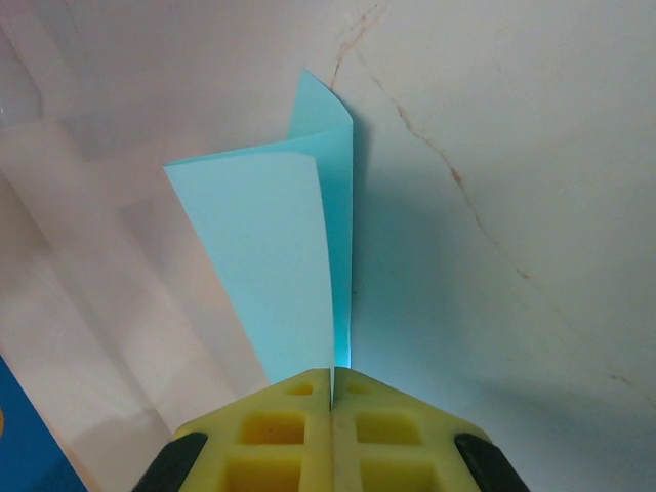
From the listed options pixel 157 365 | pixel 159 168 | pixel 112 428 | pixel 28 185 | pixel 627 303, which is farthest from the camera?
pixel 112 428

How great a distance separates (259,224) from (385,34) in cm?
7.1

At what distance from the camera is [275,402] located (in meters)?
0.075

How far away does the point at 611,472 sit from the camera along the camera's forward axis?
84 millimetres

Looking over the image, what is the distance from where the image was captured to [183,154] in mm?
156

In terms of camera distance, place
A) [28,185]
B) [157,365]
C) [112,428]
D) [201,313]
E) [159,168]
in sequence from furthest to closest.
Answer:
[112,428] → [28,185] → [157,365] → [201,313] → [159,168]

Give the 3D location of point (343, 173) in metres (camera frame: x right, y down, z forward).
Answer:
(0.004, -0.017, 0.097)

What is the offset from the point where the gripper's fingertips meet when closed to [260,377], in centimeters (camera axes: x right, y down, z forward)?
(-3.6, 3.5, 11.7)

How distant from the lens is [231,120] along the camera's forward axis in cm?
12.3

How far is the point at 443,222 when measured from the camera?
85mm

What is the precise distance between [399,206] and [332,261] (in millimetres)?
30

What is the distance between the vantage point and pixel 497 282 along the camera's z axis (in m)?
0.083

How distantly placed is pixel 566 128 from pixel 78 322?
2.471 feet

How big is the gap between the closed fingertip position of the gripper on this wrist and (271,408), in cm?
2.5

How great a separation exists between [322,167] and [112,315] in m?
0.495

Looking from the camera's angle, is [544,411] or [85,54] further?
[85,54]

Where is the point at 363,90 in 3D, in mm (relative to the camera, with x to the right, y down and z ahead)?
(8, -33, 84)

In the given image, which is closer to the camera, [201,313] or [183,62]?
[183,62]

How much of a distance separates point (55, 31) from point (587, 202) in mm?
237

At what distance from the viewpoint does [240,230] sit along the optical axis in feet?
0.453

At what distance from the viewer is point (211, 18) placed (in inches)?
4.26

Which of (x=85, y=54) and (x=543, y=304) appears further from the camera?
(x=85, y=54)

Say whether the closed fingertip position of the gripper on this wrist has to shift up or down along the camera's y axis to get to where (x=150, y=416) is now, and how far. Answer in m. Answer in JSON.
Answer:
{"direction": "down", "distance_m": 0.245}

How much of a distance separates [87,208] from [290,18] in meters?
0.298

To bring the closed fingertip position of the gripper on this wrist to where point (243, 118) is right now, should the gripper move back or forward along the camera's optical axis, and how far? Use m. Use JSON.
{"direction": "forward", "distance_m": 0.024}

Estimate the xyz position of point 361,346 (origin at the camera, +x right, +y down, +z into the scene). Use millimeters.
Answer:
(11, 32, 129)

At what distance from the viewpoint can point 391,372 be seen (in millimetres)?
124
